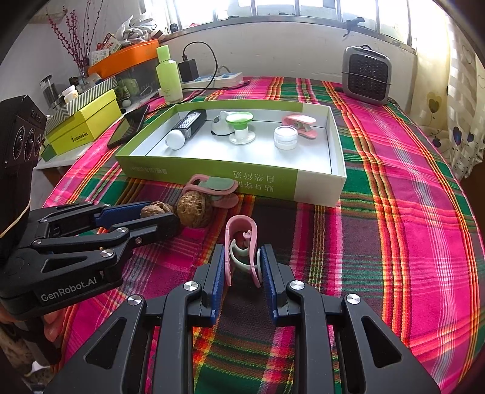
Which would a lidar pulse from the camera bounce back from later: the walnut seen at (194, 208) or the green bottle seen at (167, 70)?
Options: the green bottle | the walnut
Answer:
the green bottle
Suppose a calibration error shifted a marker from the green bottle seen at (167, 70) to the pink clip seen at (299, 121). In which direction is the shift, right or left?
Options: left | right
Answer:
right
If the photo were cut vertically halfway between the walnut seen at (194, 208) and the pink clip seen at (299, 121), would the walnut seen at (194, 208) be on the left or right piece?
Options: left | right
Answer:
left
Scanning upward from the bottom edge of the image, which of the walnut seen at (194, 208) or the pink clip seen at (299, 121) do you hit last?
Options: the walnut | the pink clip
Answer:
the pink clip
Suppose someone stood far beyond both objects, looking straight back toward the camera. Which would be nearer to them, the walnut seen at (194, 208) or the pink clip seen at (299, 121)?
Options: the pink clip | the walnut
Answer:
the pink clip
